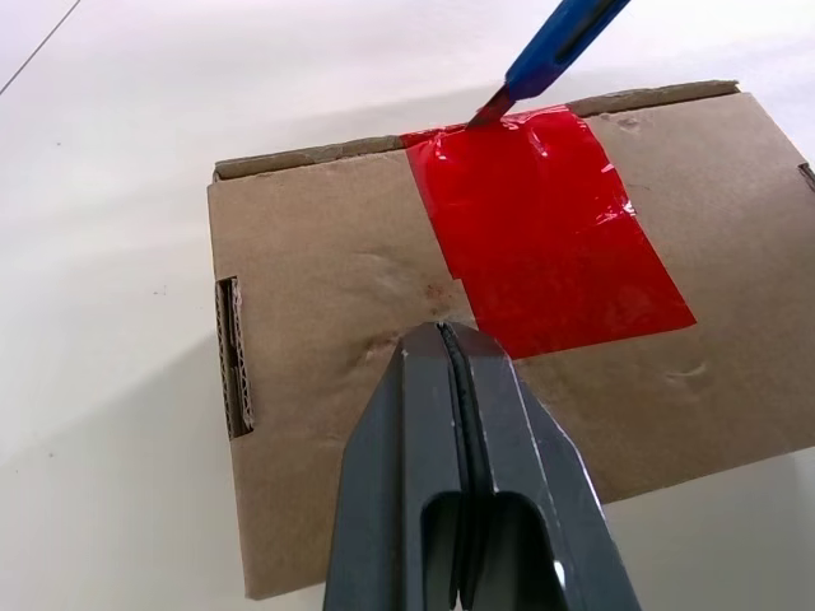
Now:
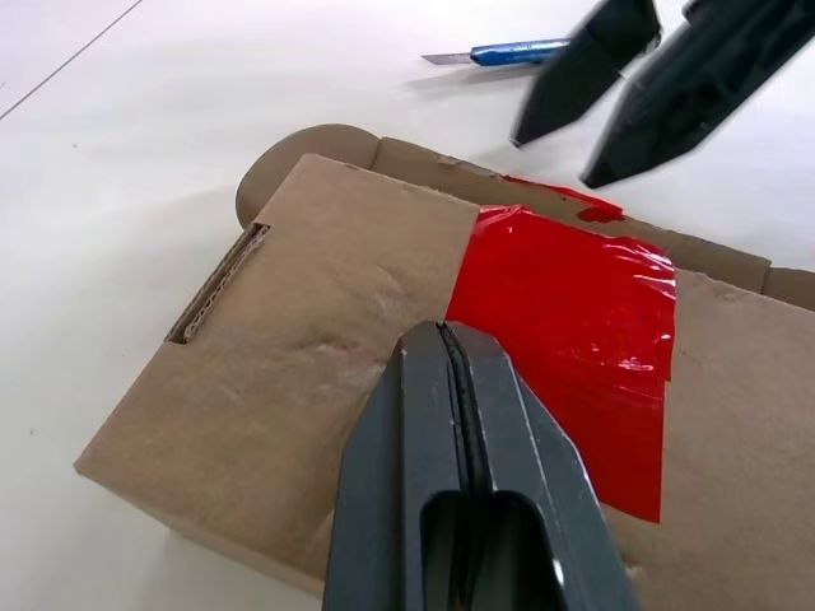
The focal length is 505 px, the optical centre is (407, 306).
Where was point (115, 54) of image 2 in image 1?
[101, 32]
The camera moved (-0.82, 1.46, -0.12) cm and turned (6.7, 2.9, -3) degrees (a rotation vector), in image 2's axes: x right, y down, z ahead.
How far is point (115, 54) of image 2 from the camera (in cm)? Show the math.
Same point in image 1: (101, 32)
Lens distortion: small
With the camera's turn undone = (101, 32) rotated by (-6.7, -2.9, 3) degrees = (97, 82)
Disparity in y = 82 - 54 = 28 px
Pixels from centre = 82 - 306 = -224 px
Depth = (focal length * move down - pixels from centre * move ahead) / disparity = (505 * 1.46 - (-224) * (-0.12)) / 28 = (737.3 - 26.88) / 28 = 710.42 / 28 = 25.4 cm
